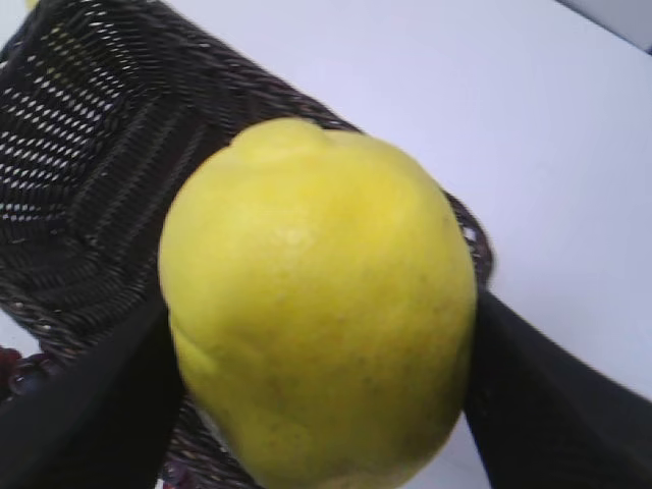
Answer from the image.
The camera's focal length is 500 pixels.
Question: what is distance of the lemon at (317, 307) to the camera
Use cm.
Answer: 8.2

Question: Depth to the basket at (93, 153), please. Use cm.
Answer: 37.4

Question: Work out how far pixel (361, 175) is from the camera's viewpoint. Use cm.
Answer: 8.9

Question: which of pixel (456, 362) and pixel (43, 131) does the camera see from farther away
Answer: pixel (43, 131)

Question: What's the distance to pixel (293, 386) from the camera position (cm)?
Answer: 8.7

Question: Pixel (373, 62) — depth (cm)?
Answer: 35.5

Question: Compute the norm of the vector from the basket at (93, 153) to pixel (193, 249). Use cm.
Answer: 32.9

